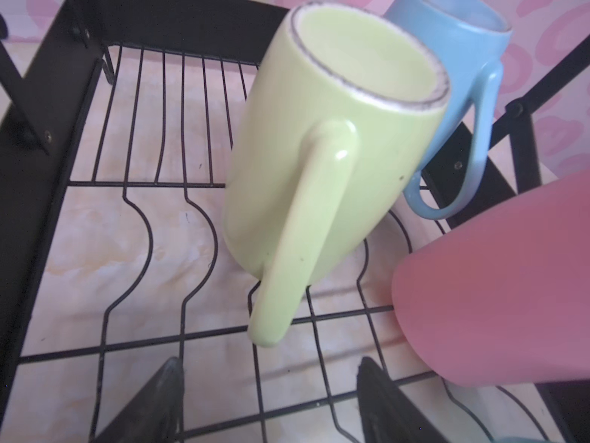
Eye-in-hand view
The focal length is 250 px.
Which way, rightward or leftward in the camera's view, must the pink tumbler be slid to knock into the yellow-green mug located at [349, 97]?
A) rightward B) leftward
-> B)
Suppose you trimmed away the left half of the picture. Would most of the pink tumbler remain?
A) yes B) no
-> A)
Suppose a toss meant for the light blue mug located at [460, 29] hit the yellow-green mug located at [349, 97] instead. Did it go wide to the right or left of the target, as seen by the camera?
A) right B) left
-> B)
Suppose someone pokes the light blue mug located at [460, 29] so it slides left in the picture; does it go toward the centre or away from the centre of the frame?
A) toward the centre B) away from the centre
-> A)
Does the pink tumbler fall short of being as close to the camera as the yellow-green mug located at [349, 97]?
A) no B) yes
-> B)
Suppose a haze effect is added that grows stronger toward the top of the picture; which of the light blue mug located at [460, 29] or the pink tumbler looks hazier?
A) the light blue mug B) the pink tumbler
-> A)
